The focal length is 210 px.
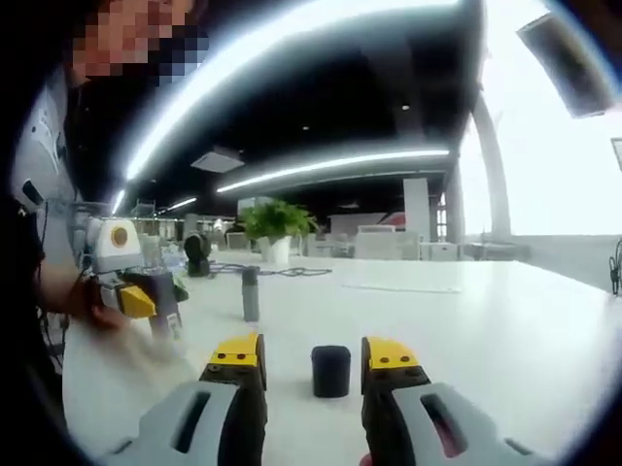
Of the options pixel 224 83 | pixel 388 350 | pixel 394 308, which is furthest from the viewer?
pixel 224 83

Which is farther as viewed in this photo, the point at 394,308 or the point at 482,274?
the point at 482,274

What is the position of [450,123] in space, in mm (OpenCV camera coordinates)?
(2229, -2043, 2610)

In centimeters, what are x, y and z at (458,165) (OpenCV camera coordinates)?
(293.5, -164.1, 349.3)

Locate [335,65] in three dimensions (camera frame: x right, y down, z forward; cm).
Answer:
(16.7, -202.9, 171.8)

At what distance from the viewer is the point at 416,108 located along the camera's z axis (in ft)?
7.845

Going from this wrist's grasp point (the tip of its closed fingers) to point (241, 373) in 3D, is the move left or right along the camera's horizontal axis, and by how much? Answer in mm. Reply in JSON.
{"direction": "left", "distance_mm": 40}

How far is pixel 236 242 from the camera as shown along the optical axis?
357.2 cm

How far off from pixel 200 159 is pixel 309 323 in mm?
4563

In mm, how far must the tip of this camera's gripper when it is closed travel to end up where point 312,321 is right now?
179

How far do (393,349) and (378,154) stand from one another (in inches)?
167.00

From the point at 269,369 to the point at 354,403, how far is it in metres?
0.088

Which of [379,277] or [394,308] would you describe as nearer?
[394,308]

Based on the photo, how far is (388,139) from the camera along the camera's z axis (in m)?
3.410

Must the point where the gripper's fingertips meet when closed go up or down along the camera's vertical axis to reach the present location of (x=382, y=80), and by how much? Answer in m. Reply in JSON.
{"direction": "up", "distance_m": 2.084}

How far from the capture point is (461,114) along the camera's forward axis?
2.261 metres

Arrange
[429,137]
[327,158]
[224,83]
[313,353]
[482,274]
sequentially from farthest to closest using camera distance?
[327,158]
[429,137]
[224,83]
[482,274]
[313,353]

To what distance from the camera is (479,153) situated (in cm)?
212.6

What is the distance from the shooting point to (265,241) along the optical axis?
0.971m

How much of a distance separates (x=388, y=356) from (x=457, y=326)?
230mm

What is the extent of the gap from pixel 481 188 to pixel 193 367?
3360 mm

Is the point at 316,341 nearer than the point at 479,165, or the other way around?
the point at 316,341

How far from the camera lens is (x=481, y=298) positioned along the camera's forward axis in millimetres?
320

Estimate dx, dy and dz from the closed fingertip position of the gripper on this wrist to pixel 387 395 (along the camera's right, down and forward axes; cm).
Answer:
(1.2, -0.1, -7.3)

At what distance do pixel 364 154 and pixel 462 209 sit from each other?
7.537 ft

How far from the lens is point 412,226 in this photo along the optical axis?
488.4cm

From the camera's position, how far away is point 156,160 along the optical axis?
3.205 m
